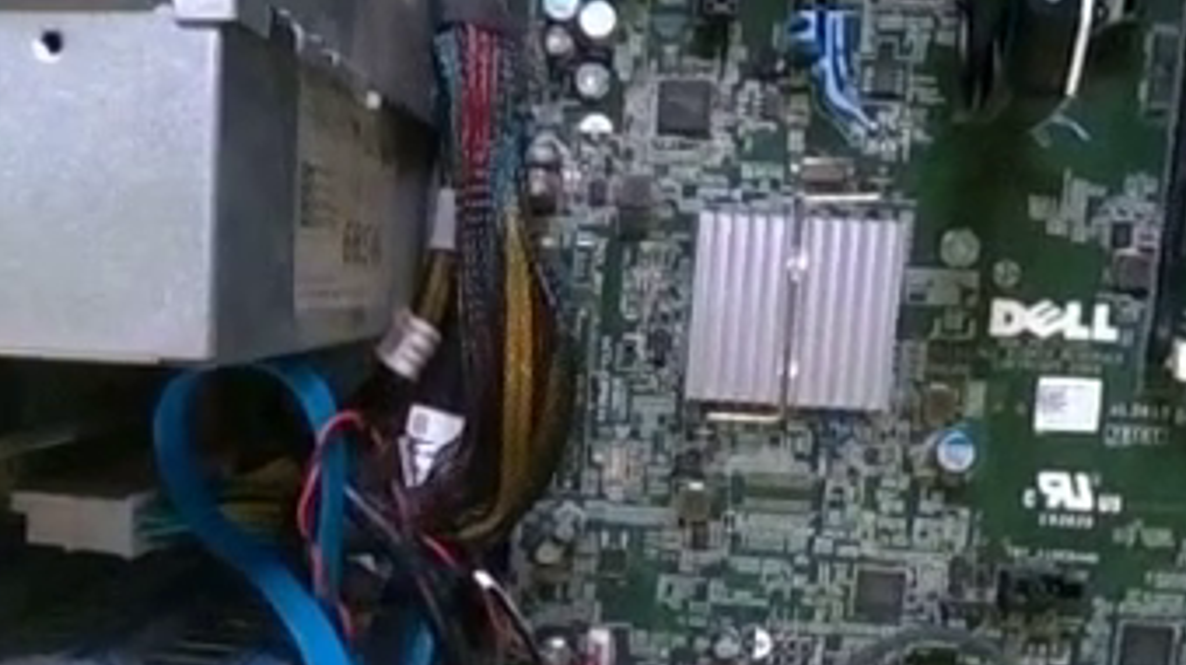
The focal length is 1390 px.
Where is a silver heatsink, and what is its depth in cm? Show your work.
Pixel: (799, 292)
Edges: (694, 303), (897, 316)
Apparent size = √((897 - 694)² + (316 - 303)²) = 203 px
True size ≈ 4.3 cm
Depth = focal length × true size / apparent size = 1390 × 4.3 / 203 = 29.4 cm
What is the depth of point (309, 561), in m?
0.253
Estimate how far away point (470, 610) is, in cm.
28.3
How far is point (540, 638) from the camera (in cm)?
32.7
